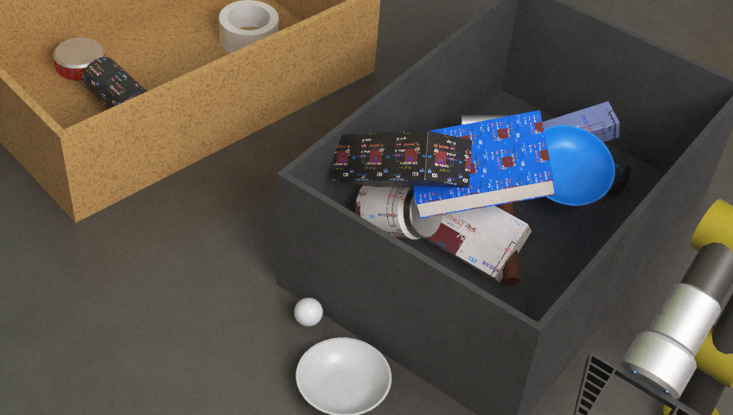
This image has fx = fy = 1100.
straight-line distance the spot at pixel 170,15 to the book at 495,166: 3 feet
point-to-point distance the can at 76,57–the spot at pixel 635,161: 3 feet
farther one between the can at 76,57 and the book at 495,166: The can
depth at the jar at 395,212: 5 feet
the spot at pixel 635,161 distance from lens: 6 feet
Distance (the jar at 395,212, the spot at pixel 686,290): 2 feet
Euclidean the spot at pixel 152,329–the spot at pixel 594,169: 2 feet
